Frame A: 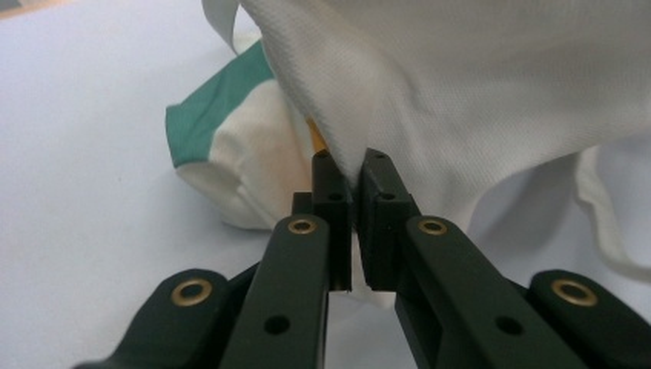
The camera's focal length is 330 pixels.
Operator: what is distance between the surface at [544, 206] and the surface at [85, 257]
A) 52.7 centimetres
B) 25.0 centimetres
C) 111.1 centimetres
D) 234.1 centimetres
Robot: B
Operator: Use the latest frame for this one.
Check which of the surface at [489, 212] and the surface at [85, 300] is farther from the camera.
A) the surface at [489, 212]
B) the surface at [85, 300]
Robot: A
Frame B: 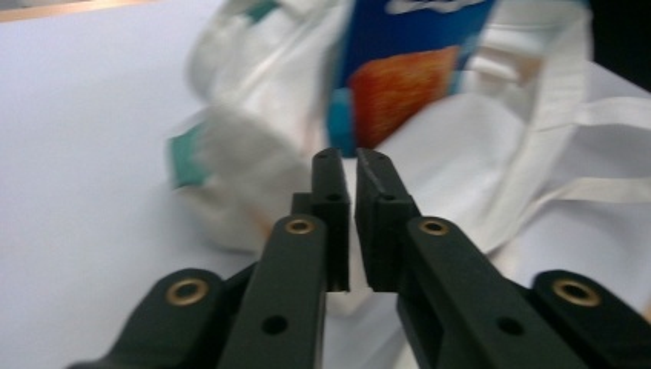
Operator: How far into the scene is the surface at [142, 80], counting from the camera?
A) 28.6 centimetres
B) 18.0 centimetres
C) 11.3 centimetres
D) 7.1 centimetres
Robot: A
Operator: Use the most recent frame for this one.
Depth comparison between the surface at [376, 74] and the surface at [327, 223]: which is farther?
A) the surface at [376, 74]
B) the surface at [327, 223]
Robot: A
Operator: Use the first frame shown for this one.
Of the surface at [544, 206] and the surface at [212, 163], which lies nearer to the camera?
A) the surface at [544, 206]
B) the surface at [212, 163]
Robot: B
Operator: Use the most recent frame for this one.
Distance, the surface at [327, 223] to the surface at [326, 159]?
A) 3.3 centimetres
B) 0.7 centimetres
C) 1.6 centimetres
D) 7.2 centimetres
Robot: A
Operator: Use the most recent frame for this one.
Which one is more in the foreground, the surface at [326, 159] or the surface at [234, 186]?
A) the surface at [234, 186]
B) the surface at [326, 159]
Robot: B
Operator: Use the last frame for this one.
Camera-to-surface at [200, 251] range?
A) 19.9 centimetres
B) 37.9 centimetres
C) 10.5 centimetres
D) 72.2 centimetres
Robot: A
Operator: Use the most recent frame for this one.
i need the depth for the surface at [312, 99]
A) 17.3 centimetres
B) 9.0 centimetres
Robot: A
